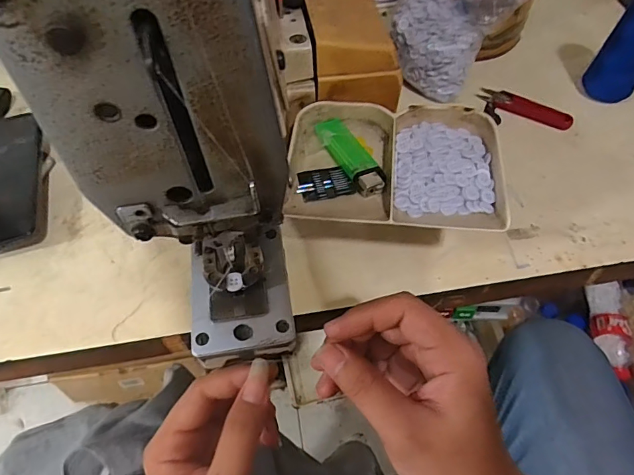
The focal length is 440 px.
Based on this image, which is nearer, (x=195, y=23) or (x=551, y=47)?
(x=195, y=23)

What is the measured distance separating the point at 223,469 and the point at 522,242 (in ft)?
1.012

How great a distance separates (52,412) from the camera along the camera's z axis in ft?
3.366

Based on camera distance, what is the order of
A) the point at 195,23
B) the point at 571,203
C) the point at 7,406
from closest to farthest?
the point at 195,23, the point at 571,203, the point at 7,406

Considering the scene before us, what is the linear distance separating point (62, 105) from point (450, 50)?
42.3 cm

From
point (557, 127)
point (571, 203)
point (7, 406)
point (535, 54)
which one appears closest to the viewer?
point (571, 203)

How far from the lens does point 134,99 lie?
0.417 ft

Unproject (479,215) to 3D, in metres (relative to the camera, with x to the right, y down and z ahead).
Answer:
(0.115, -0.016, 0.312)

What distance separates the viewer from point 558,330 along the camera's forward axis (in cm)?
56.1

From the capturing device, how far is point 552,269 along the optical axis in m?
0.381

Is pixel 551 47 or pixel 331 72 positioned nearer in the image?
pixel 331 72

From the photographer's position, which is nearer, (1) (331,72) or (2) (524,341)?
(1) (331,72)

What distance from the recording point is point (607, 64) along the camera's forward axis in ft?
1.498

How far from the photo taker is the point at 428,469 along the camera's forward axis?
22.8 cm

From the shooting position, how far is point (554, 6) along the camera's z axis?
0.592 m

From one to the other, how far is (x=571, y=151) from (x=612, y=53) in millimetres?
106

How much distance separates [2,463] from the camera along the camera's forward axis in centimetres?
41.0

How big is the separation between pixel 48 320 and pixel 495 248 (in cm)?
39.7

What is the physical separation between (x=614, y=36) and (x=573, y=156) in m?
0.125

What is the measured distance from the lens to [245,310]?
253 mm

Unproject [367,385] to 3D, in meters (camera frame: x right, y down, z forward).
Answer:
(0.027, 0.080, 0.239)

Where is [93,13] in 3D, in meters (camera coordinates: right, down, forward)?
(-0.053, -0.053, 0.105)

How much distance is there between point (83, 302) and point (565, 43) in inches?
24.13
